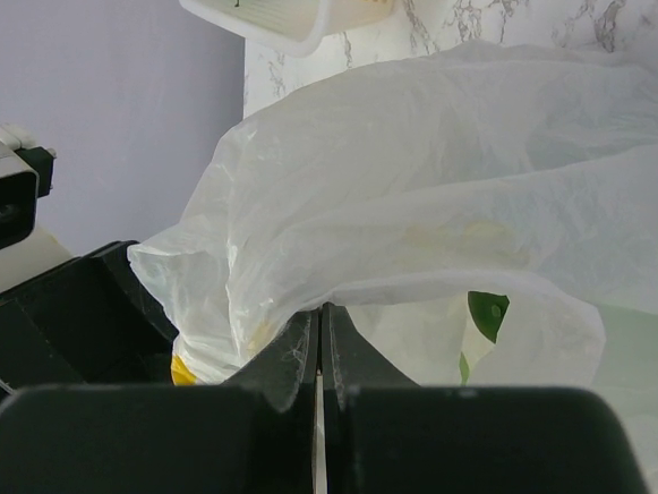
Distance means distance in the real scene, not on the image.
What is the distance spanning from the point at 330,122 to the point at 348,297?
0.274 feet

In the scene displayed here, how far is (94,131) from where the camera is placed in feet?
2.118

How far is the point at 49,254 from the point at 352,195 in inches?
5.61

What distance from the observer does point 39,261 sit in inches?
7.70

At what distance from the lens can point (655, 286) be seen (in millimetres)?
220

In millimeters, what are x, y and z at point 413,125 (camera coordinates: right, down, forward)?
(38, -54, 196)

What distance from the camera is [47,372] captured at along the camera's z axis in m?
0.167

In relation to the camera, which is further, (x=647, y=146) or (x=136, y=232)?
(x=136, y=232)

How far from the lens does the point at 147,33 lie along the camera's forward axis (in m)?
0.629

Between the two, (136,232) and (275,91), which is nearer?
(275,91)

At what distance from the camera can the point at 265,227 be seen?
0.496 ft

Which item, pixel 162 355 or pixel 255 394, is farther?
pixel 162 355

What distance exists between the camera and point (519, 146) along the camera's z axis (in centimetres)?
21.9

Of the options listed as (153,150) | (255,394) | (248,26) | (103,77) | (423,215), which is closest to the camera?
(255,394)

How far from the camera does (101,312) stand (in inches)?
8.02

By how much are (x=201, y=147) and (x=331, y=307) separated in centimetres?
68.6

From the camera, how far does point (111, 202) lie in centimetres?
70.3

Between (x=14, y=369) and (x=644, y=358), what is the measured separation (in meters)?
0.326

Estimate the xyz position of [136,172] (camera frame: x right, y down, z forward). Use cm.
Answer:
(-31.0, -11.9, 70.7)

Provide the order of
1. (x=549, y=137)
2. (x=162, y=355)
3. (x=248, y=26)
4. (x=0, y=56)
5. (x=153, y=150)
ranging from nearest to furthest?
(x=162, y=355) < (x=549, y=137) < (x=248, y=26) < (x=0, y=56) < (x=153, y=150)

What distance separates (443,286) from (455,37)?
11.51 inches

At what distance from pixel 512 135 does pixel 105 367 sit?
226 millimetres

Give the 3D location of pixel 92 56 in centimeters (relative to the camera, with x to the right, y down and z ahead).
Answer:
(-32.7, -26.4, 60.2)
